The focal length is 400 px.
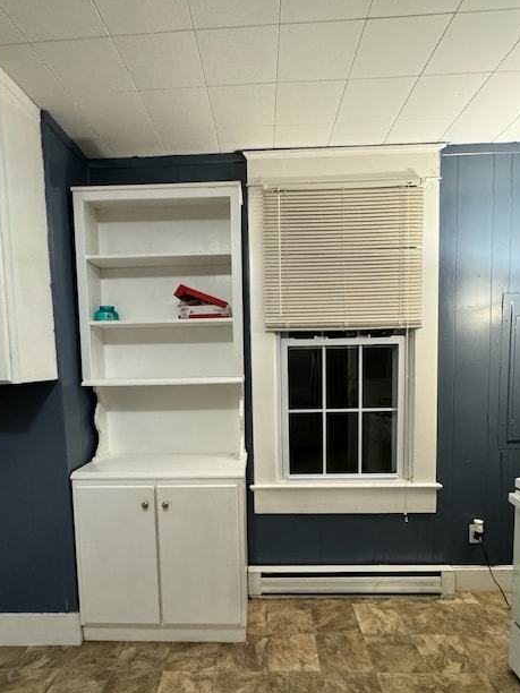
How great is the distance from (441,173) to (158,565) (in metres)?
2.57

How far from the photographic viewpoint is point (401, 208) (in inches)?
90.0

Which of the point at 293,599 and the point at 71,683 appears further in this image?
the point at 293,599

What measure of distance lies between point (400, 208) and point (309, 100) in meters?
0.76

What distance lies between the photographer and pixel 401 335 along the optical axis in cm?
235

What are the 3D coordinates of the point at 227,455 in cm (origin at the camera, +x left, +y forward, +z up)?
(19, 222, -64)

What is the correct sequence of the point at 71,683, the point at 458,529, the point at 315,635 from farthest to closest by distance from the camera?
the point at 458,529 → the point at 315,635 → the point at 71,683

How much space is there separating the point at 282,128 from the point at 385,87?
0.51 meters

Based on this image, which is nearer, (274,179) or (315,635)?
(315,635)

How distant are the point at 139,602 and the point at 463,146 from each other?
2959 millimetres

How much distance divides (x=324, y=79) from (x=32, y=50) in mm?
1104

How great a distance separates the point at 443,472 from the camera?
231 cm

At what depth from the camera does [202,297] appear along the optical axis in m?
2.15

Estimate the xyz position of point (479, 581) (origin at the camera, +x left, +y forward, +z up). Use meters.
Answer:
(-1.30, 2.26, -1.40)

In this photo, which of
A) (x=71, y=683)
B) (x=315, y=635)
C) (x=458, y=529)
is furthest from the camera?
(x=458, y=529)

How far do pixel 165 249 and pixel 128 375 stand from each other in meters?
0.75

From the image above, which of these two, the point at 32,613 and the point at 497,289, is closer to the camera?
the point at 32,613

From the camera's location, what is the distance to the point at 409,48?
1.60 m

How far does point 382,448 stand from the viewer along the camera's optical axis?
238 cm

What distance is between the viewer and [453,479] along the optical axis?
2304mm

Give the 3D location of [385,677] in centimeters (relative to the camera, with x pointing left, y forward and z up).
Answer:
(-56, 162, -147)

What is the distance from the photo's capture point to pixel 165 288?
2.32 meters

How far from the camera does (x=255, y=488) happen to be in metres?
2.26
